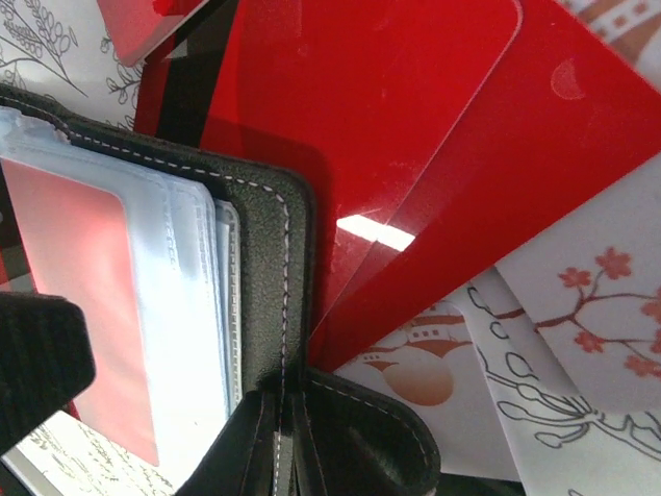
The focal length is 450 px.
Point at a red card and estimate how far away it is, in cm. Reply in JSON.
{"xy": [351, 80], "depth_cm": 6.2}
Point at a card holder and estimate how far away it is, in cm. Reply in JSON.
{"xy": [384, 437], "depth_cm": 8.5}
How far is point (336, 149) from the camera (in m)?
0.068
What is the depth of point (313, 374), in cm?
9.0
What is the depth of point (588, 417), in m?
0.065
